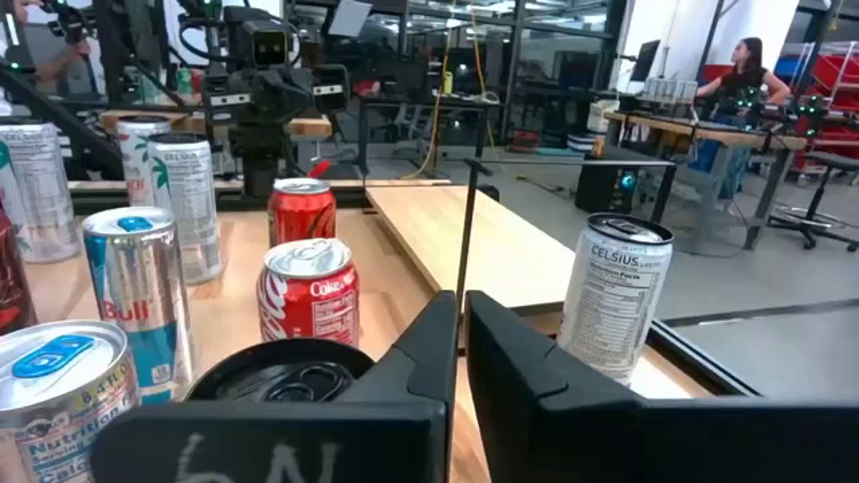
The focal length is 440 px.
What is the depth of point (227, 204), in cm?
69.0
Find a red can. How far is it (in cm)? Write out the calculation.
Location: (309, 277)
Edges: (258, 293), (357, 293)
Size in the image = 357 - 258 = 99 px
True size ~ 5.9 cm
Depth = focal length * true size / size in the image = 440 * 5.9 / 99 = 26.2 cm
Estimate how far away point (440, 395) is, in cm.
6.0
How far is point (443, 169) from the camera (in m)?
4.261
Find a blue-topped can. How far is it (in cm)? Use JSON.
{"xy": [129, 234], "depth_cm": 26.4}
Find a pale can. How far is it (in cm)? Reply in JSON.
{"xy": [624, 243], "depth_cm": 26.0}
